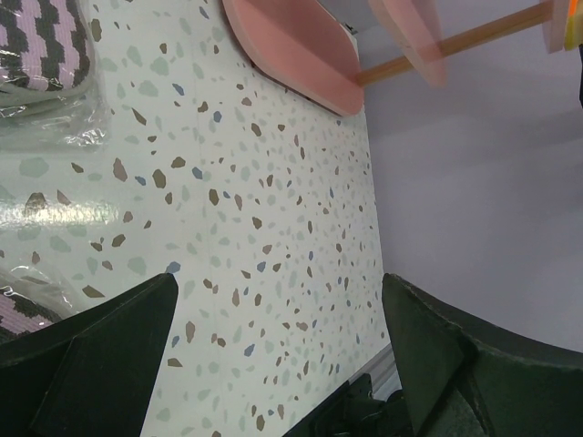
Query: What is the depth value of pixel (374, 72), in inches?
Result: around 27.9 inches
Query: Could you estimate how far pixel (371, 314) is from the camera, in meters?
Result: around 0.722 meters
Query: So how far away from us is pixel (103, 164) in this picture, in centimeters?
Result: around 30.2 centimeters
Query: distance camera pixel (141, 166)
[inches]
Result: around 13.1 inches
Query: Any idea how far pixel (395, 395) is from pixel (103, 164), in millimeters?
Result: around 508 millimeters
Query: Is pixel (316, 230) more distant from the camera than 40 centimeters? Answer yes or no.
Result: yes
